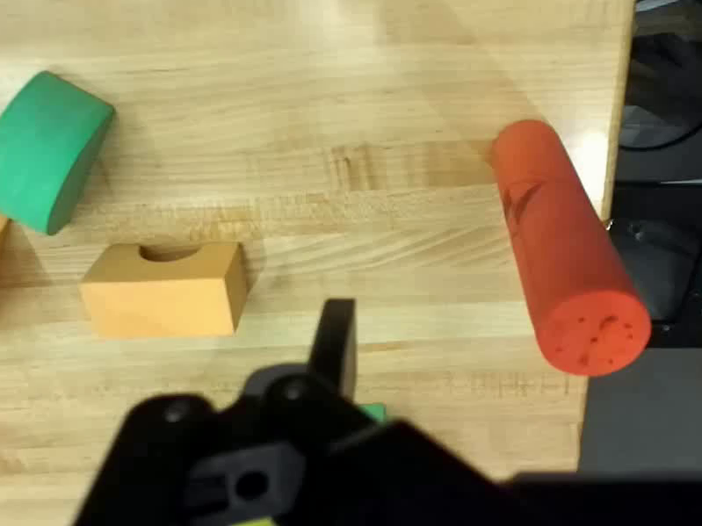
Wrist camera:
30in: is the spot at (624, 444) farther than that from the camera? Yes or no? yes
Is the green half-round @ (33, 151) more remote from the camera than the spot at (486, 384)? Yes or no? no
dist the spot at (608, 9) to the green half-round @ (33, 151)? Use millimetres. Approximately 274mm.
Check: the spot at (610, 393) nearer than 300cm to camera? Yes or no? yes
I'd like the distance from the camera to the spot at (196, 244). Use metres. 0.377m or so.
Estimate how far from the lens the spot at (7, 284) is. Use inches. Roughly 15.8in.
